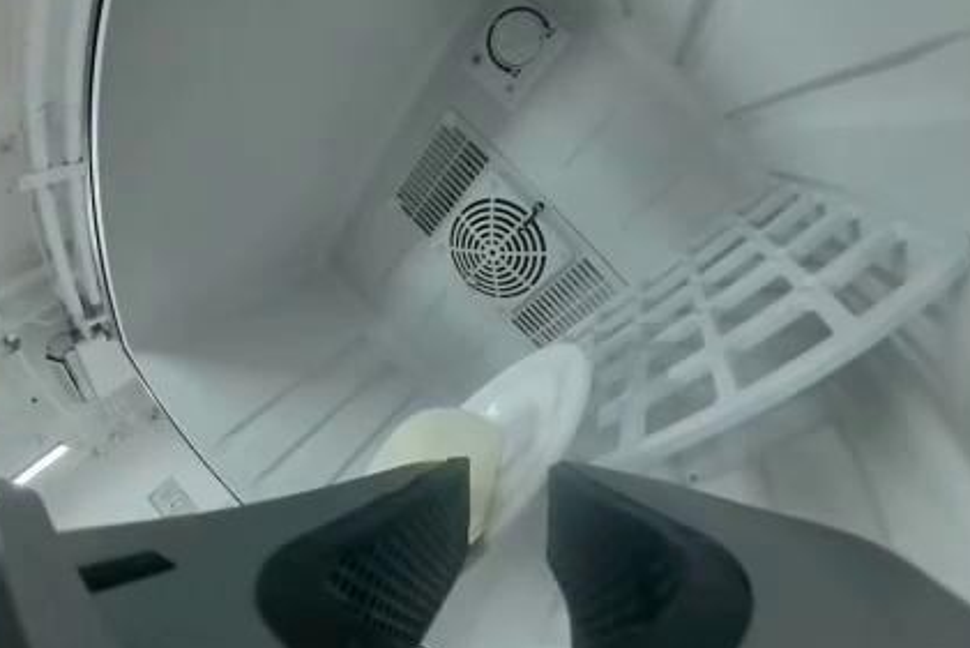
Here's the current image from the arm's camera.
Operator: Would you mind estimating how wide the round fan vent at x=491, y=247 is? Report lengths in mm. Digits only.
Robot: 79
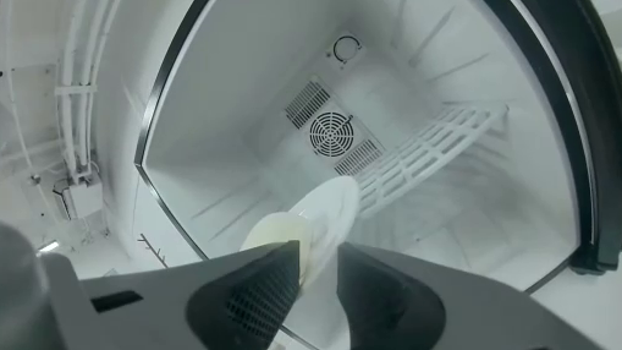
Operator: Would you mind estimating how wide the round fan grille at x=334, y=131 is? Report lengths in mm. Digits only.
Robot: 80
